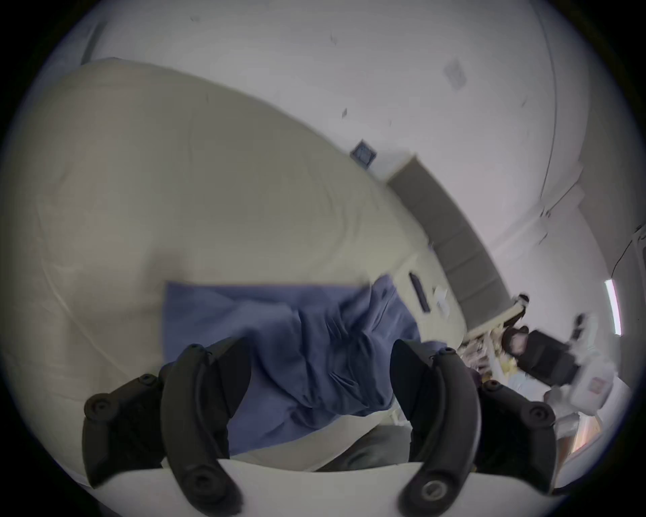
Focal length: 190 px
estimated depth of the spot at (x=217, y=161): 0.238 m
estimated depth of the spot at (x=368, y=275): 0.375 m
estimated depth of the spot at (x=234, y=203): 0.227 m
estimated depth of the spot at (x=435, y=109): 0.884 m
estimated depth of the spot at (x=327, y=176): 0.496 m
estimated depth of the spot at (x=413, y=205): 1.101 m
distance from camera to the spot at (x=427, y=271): 0.737 m
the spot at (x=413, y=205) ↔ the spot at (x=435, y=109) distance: 0.740 m
